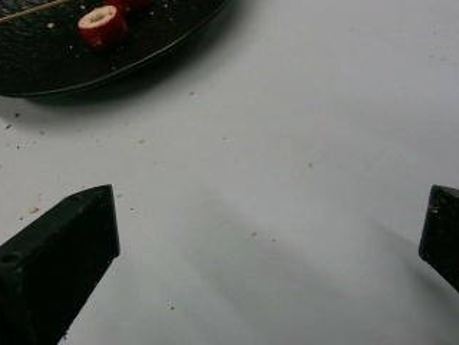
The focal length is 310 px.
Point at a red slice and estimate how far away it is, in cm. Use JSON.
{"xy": [103, 26], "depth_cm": 18.8}
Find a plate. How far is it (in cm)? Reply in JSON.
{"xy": [29, 61], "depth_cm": 20.9}
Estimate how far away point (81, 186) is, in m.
0.154
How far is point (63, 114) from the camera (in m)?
0.190
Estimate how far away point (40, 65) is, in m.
0.203
